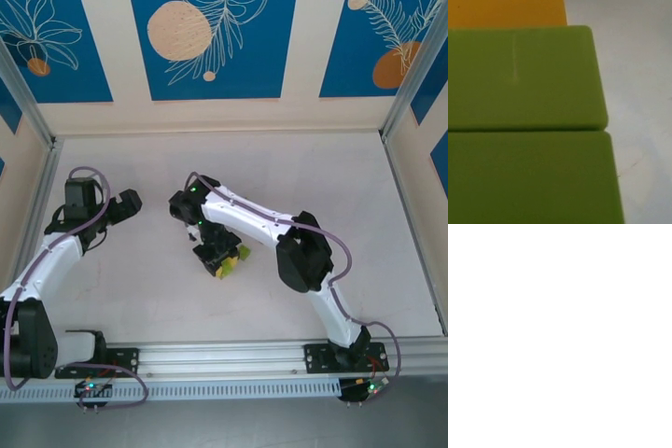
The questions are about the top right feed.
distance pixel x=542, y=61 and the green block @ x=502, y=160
1.9 cm
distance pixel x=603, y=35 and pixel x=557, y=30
9.2 cm
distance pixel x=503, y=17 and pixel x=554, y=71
2.3 cm
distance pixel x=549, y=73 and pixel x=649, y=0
9.9 cm
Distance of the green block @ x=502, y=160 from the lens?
5.6 cm
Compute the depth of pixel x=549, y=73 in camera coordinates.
6.3 cm
